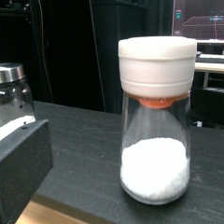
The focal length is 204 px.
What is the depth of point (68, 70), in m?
1.400
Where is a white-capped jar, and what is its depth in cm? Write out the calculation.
Pixel: (155, 121)
Endpoints: (122, 120), (188, 120)
Size in the image = 188 − 122 = 66 px
True size ≈ 5.0 cm
Depth = focal length × true size / size in the image = 204 × 5.0 / 66 = 15.5 cm
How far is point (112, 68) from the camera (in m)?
1.803
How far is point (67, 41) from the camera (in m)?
1.314
